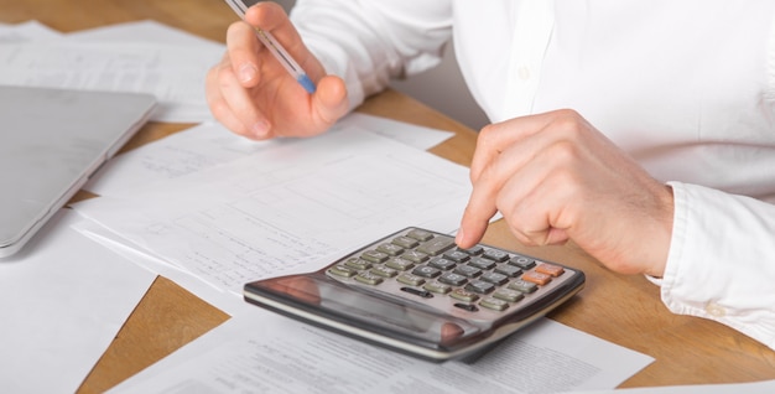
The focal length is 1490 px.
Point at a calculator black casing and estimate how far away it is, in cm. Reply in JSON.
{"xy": [401, 312], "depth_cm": 80.4}
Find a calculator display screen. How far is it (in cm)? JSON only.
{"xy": [364, 310], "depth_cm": 80.7}
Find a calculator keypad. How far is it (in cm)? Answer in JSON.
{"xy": [450, 273], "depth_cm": 85.2}
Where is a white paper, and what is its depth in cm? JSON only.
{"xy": [286, 206], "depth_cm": 100.3}
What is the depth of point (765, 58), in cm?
92.3
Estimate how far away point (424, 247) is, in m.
0.887
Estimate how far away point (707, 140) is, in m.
0.987
